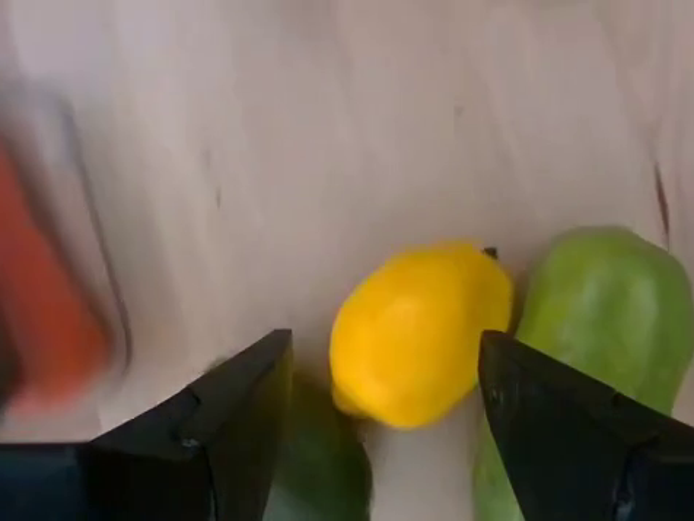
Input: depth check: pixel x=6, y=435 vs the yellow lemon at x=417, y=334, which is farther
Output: pixel x=6, y=435
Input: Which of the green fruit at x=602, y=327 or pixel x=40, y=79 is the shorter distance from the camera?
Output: the green fruit at x=602, y=327
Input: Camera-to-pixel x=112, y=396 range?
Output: 19.6 centimetres
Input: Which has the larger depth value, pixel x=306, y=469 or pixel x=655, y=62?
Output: pixel x=655, y=62
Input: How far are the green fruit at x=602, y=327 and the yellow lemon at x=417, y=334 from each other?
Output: 5.1 centimetres
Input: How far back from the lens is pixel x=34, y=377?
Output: 14.9 centimetres
